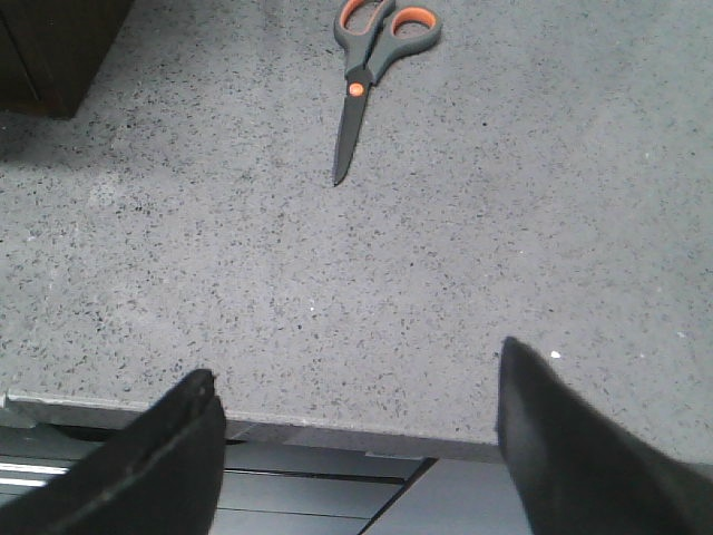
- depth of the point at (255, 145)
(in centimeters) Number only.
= 34.6
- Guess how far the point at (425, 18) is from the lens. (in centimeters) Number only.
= 42.7
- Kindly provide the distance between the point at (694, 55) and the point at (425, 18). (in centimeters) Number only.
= 22.7
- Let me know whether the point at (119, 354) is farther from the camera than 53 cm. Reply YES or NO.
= NO
